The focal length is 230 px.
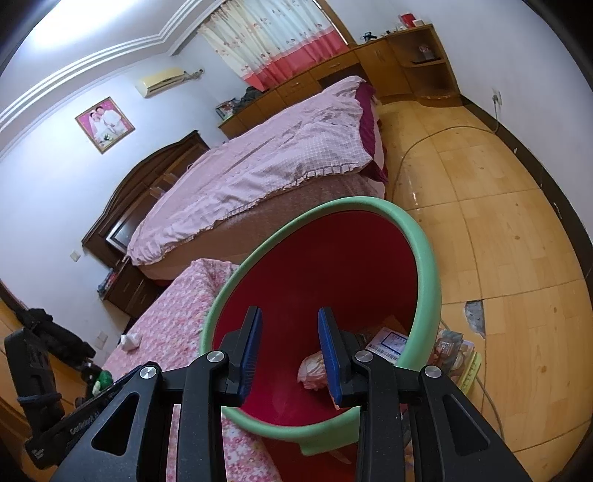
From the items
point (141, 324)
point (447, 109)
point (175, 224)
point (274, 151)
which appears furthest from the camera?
point (447, 109)

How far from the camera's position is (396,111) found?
1.799m

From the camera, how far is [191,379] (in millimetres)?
66

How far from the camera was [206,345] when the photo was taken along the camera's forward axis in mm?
222

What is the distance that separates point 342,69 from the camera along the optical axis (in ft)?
6.502

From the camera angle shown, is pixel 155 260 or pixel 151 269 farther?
pixel 151 269

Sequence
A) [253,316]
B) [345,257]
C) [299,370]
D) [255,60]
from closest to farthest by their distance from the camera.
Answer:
1. [253,316]
2. [345,257]
3. [299,370]
4. [255,60]

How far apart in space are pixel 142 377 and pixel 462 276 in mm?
864

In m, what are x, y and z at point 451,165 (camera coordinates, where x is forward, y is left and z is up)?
(0.980, -0.892, 0.491)

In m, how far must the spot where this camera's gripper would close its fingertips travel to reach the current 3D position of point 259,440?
0.131

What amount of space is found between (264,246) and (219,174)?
1.303 meters

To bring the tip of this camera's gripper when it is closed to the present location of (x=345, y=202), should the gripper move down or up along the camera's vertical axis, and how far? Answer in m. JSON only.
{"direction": "up", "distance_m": 0.089}

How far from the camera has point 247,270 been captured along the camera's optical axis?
29.3 centimetres

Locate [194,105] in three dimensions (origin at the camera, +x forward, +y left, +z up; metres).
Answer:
(2.688, 1.446, 2.218)

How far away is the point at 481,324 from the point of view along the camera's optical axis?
489mm

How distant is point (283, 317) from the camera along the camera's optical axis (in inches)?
12.49

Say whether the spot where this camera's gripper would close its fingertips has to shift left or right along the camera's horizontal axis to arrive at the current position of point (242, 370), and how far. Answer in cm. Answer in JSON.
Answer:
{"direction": "left", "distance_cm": 1.9}

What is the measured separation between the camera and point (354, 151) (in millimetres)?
577

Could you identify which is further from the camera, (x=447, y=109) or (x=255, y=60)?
(x=255, y=60)

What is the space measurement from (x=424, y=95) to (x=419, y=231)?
2335mm

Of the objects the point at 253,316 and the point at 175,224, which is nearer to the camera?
the point at 253,316

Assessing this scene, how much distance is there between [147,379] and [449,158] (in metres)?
1.489

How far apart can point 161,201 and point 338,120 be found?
6.220 feet

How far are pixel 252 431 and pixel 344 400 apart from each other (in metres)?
0.116

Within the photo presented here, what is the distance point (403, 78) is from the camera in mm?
1683

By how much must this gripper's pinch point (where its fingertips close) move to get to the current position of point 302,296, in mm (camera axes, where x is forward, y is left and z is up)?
(195, -16, -24)

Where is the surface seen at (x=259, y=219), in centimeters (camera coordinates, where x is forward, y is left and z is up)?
(78.2, 11.1, 11.8)
